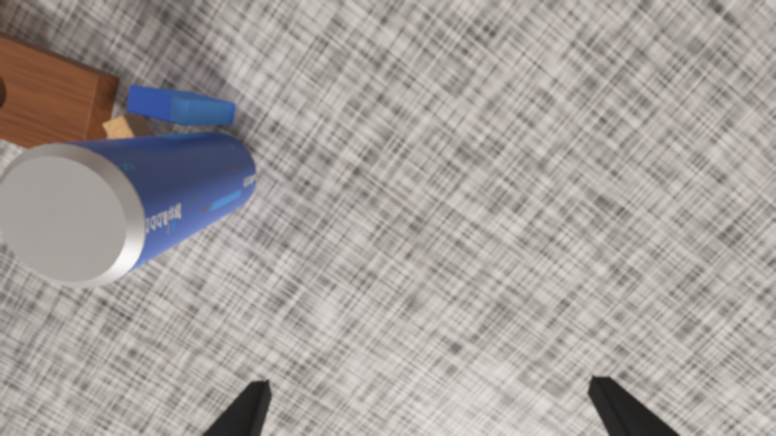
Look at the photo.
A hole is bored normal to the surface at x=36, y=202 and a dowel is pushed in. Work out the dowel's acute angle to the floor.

90 deg

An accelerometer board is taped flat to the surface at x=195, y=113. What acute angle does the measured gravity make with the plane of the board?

0 deg

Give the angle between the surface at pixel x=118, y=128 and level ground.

0 deg

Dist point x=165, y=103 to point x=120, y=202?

0.081 m

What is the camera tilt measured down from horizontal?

76 deg

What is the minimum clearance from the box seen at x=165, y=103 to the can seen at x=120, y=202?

0.006 m

